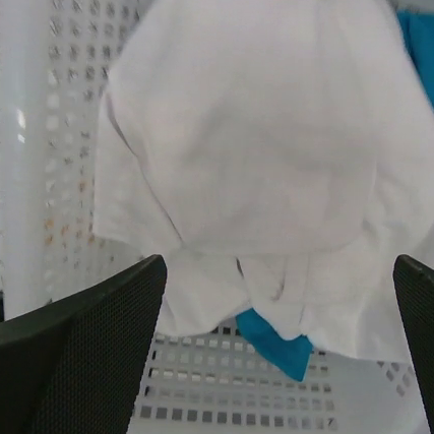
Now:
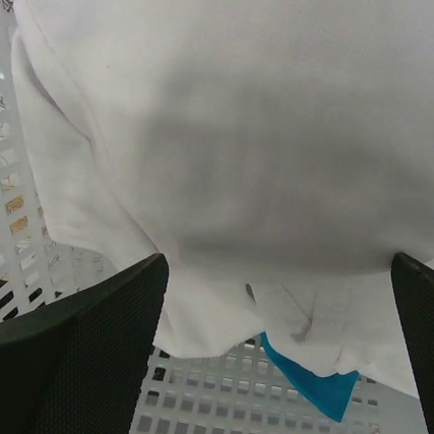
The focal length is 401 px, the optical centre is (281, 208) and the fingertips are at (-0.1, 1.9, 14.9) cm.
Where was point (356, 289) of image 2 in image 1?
[312, 259]
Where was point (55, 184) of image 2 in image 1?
[109, 190]
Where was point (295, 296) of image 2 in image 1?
[271, 267]
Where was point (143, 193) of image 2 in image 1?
[180, 197]
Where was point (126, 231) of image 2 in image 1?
[157, 224]
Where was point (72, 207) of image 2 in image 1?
[117, 207]
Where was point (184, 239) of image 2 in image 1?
[204, 228]
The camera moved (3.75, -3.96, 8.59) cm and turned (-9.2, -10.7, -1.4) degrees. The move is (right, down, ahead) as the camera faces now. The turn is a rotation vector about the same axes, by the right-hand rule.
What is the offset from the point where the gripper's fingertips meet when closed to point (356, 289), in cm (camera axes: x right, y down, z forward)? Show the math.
In image 1: (312, 259)
Lens distortion: small
Without the rotation = (312, 259) rotated by (9.2, 10.7, 1.4) degrees = (388, 196)
Disparity in y = 196 - 289 = -93 px
Pixels from centre = 196 - 208 = -12 px
Depth = (focal length · move down - pixels from centre · move ahead) / disparity = (401 · (-3.96) - (-12) · 8.59) / (-93) = (-1587.96 - (-103.08)) / (-93) = -1484.88 / (-93) = 16.0 cm
Right of the camera = (x - centre x) · depth / focal length = (356 - 281) · 16.0 / 401 = 3.0 cm
Down from the camera = (y - centre y) · depth / focal length = (289 - 208) · 16.0 / 401 = 3.2 cm
Offset = (right, down, depth) - fingertips = (3.0, 3.2, 16.0) - (-0.1, 1.9, 14.9) = (3.1, 1.3, 1.1) cm
Between the fingers? maybe
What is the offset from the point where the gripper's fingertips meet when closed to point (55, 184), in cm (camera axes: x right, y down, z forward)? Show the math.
In image 1: (109, 190)
Lens distortion: small
Without the rotation = (109, 190) rotated by (9.2, 10.7, 1.4) degrees = (191, 124)
Disparity in x = 191 - 55 = 136 px
Pixels from centre = 191 - 281 = -90 px
Depth = (focal length · move right - pixels from centre · move ahead) / disparity = (401 · 3.75 - (-90) · 8.59) / 136 = (1503.75 - (-773.1)) / 136 = 2276.85 / 136 = 16.7 cm
Right of the camera = (x - centre x) · depth / focal length = (55 - 281) · 16.7 / 401 = -9.4 cm
Down from the camera = (y - centre y) · depth / focal length = (184 - 208) · 16.7 / 401 = -1.0 cm
Offset = (right, down, depth) - fingertips = (-9.4, -1.0, 16.7) - (-0.1, 1.9, 14.9) = (-9.3, -2.9, 1.8) cm
Between the fingers? no
